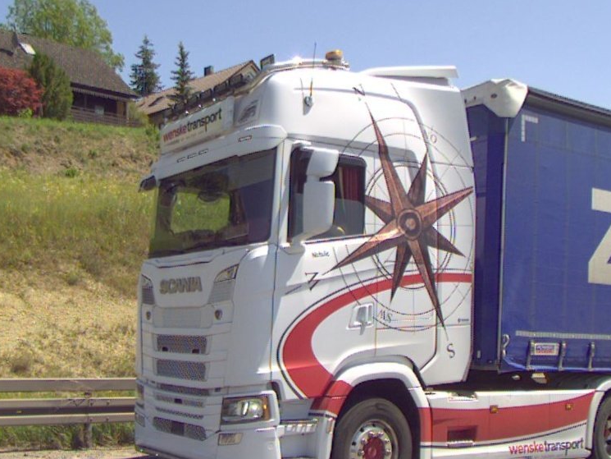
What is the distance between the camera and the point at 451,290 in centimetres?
811

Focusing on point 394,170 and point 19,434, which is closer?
point 394,170

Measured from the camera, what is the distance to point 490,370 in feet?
27.5

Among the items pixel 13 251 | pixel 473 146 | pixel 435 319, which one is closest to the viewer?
pixel 435 319

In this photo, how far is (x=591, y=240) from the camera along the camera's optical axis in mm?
9467

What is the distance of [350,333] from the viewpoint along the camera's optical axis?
7.34 metres

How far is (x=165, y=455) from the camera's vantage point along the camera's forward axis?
923cm

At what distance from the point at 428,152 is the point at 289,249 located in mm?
1748

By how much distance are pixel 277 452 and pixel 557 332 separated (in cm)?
362

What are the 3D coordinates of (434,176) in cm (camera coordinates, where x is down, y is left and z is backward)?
(-47, -121, -812)

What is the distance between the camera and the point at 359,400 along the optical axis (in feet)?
24.7

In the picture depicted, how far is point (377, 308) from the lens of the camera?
24.6ft

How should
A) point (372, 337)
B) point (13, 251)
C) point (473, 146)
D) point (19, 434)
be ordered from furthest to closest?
point (13, 251) > point (19, 434) > point (473, 146) > point (372, 337)

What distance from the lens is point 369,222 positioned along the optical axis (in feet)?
23.8

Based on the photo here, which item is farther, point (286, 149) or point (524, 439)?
point (524, 439)

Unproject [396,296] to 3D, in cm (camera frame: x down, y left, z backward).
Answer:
(60, -83, -768)

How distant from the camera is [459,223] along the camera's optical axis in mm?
8248

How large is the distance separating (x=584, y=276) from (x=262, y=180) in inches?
146

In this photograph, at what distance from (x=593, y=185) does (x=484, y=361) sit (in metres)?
2.52

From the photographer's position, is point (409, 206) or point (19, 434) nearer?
point (409, 206)

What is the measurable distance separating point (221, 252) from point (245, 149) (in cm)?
102

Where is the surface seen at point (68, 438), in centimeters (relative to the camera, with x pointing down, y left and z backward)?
(249, 297, -965)

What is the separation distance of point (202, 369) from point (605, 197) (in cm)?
492
